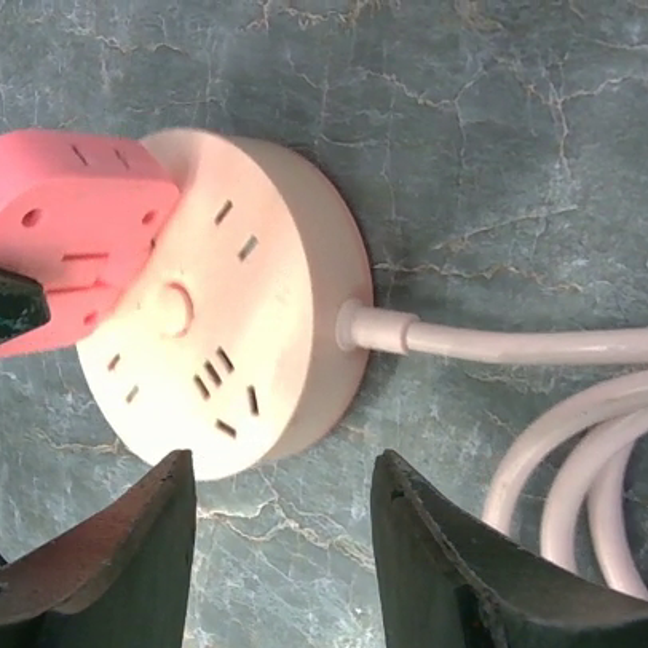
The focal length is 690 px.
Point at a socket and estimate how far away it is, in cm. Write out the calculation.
Pixel: (225, 375)
Edges: (136, 280), (366, 353)
Apparent size = sqrt((366 - 136)^2 + (353 - 280)^2) = 241 px
Real size: about 7.1 cm
Distance = focal length * real size / apparent size = 690 * 7.1 / 241 = 20.3 cm
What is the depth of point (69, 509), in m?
0.30
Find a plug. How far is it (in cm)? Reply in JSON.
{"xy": [61, 203], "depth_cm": 16.0}
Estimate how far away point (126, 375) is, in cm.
21.5
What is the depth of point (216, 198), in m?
0.18
